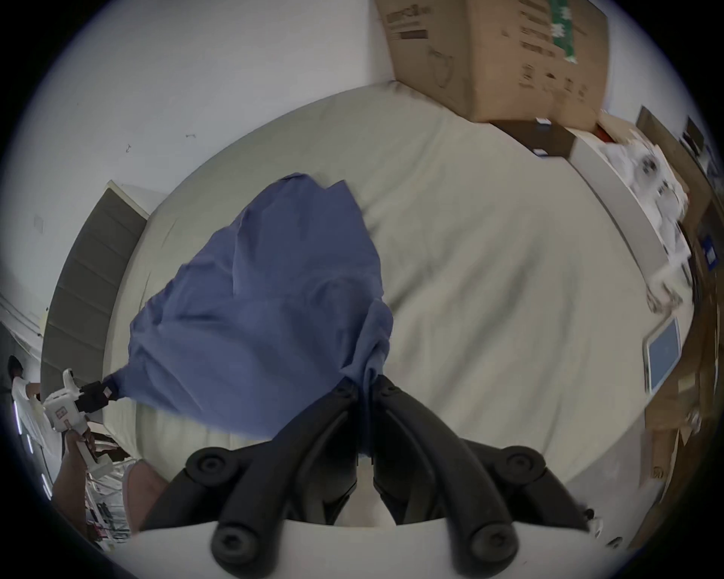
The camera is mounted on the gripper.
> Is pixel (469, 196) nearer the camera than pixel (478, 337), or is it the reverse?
Pixel (478, 337)
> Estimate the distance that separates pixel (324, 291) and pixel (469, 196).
~22.2 cm
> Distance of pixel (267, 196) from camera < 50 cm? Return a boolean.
True
